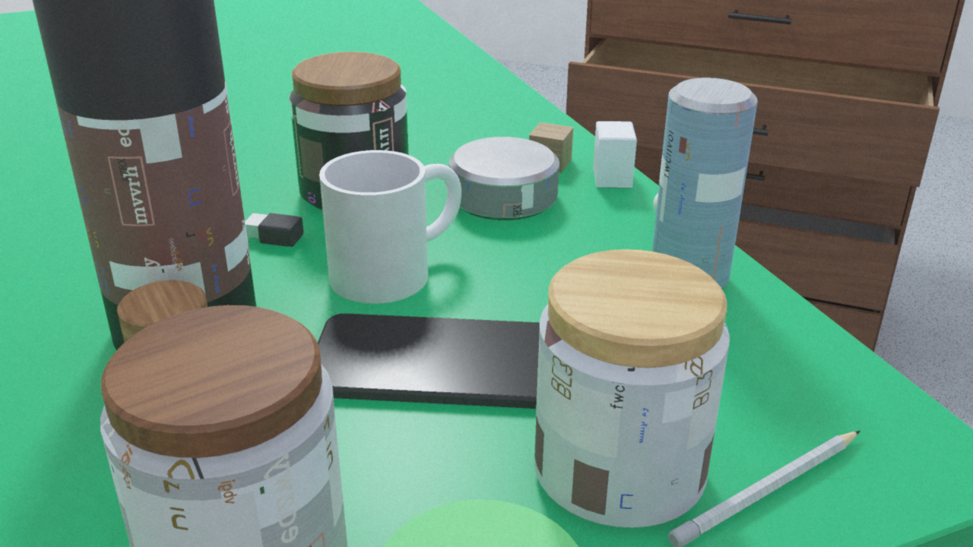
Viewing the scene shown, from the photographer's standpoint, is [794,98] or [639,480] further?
[794,98]

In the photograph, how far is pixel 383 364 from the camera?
560mm

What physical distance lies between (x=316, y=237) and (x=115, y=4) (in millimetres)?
271

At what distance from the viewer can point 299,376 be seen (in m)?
0.364

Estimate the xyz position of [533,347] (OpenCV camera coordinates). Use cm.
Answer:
(2.8, 4.4, 57.5)

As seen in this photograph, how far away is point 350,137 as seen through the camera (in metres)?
0.699

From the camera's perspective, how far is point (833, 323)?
0.614 metres

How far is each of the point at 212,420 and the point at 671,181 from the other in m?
0.356

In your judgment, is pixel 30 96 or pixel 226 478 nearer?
pixel 226 478

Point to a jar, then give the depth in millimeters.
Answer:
(629, 386), 413 millimeters

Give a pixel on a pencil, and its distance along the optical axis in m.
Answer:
(758, 491), 0.473 m

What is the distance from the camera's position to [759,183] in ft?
6.784

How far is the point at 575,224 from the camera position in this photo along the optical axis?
0.726m

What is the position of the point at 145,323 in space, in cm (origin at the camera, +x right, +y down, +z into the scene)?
(-17.4, 2.5, 49.6)

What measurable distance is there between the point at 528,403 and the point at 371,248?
14.9 centimetres

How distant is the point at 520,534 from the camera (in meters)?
0.453

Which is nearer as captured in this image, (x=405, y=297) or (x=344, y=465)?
(x=344, y=465)

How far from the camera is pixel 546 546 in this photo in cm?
44.7

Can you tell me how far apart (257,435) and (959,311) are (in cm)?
236.0
